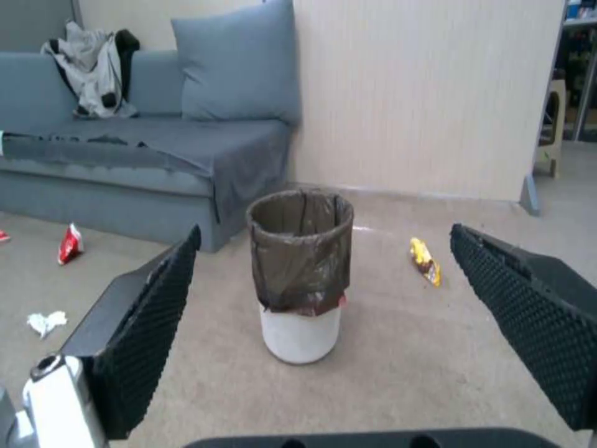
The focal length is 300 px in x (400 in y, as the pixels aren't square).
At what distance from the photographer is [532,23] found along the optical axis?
129.3cm

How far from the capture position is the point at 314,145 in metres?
1.777

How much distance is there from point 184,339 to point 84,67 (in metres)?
1.725

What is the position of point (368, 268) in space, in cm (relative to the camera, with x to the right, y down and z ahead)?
(23.9, 10.4, 106.2)

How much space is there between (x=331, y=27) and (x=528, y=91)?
36.97 inches

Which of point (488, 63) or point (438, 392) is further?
point (488, 63)

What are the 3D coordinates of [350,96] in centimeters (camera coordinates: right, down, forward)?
(27.2, -52.5, 162.9)

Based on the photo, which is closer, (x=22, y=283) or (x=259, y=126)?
(x=22, y=283)

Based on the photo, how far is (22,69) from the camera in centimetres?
162.1

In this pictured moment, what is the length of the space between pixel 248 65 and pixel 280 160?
404 millimetres

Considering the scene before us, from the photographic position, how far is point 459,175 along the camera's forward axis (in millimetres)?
1584

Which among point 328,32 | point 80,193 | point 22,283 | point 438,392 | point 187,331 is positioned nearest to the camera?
point 438,392

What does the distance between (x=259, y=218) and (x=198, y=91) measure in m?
1.140

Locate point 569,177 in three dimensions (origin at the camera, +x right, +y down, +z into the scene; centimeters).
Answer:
(164.4, -23.6, 185.5)

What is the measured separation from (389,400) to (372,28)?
1.326 meters

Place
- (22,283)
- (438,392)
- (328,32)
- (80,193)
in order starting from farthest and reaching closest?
1. (328,32)
2. (80,193)
3. (22,283)
4. (438,392)

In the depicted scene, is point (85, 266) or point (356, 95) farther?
point (356, 95)

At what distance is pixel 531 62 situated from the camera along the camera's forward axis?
1.338m

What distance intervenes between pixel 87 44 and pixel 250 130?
1239 mm

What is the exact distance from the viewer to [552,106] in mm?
1737

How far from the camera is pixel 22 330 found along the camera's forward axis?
0.837m

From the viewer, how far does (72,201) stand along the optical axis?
4.542 ft

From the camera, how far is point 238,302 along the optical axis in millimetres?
921
